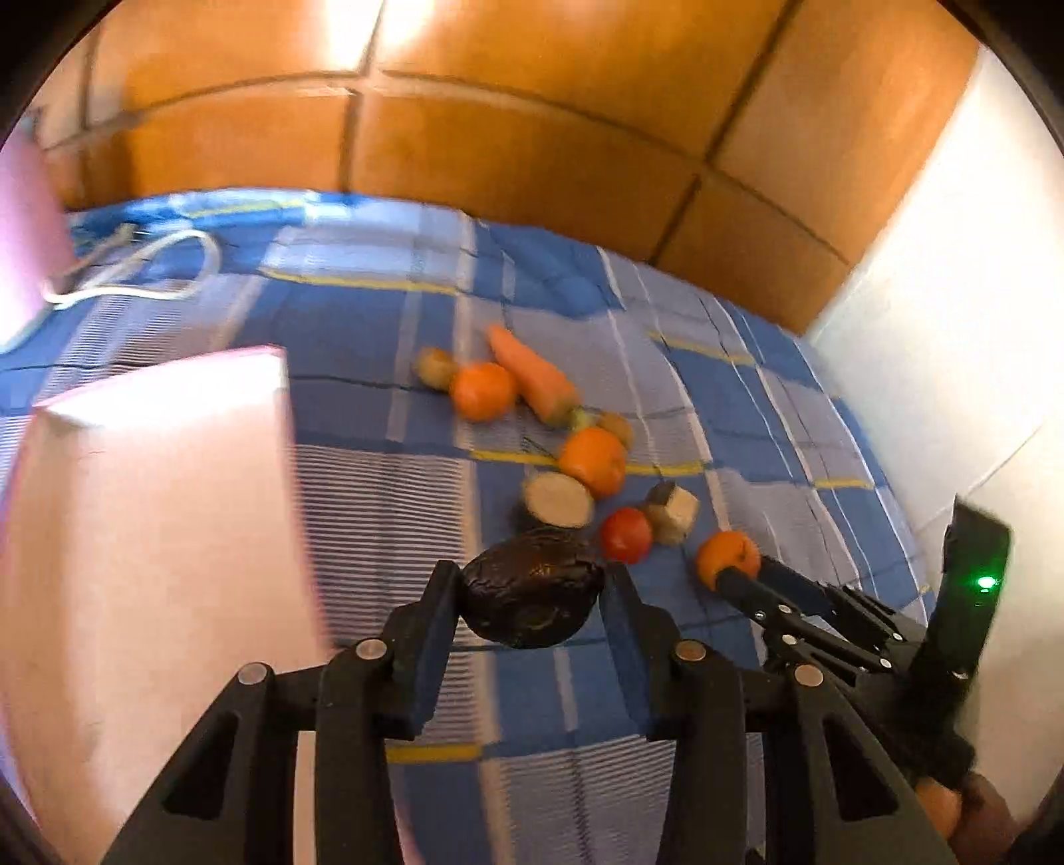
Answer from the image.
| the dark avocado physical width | 0.043 m |
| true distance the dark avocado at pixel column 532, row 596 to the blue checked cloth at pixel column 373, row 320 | 0.238 m |
